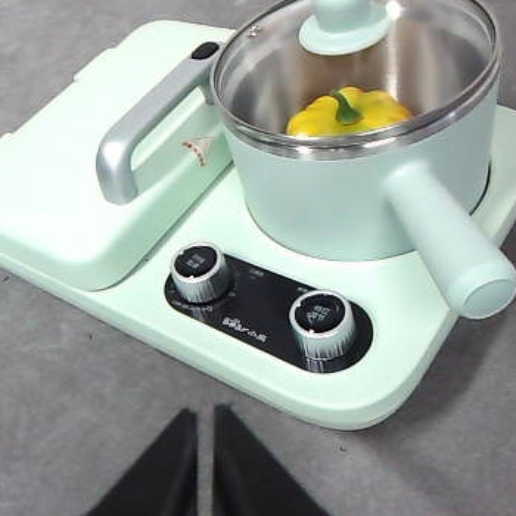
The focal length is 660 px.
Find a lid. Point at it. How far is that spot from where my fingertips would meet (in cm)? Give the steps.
Where the fingertips would meet: pixel (207, 430), depth ≈ 12.3 cm
Lid: pixel (434, 59), depth ≈ 39.0 cm
Forward = object depth − fingertip depth = 39.0 − 12.3 = 26.7 cm
Right of the fingertips ≈ 13.4 cm
Down from the fingertips ≈ -15.3 cm
Straight-line distance = √(forward² + right² + down²) = √(26.7² + 13.4² + (-15.3)²) = 33.6 cm
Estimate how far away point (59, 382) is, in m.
0.456
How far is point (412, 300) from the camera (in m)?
0.364
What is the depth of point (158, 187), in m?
0.434
